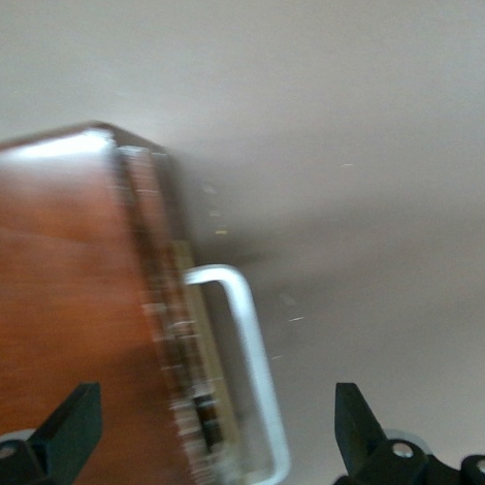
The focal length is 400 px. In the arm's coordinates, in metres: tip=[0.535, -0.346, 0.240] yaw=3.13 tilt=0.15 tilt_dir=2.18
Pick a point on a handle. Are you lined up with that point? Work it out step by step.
Handle: at (236, 288)
Going straight down, the gripper lands at: (212, 253)
Error right in the picture ≈ 0.017 m
Error up in the picture ≈ 0.001 m
Picture right, in the arm's axes = (cos(yaw), sin(yaw)) = (cos(3.13), sin(3.13)) = (-1.000, 0.012)
Picture up, in the arm's axes = (-sin(yaw), cos(yaw)) = (-0.012, -1.000)
Move = error right × picture right + error up × picture up = 0.017 × (-1.000, 0.012) + 0.001 × (-0.012, -1.000) = (-0.017, -0.001) m
Target = tip + move = (0.535, -0.346) + (-0.017, -0.001) = (0.518, -0.347) m
Distance to move = √((-0.017)² + (-0.001)²) = 0.017 m
Lined up (within 0.02 m)? 0.017 < 0.02, so yes
